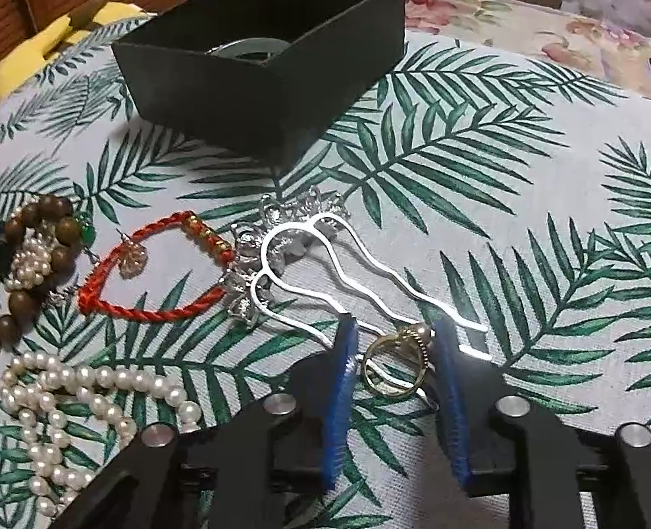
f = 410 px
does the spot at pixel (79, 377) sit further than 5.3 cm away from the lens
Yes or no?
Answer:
Yes.
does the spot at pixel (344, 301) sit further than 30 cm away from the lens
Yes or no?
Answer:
No.
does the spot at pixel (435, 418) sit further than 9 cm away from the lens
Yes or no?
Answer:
Yes.
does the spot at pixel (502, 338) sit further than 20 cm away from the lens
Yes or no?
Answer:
No.
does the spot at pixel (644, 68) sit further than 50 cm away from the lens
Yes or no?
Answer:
Yes.
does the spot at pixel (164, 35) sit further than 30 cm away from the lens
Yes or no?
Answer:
No.
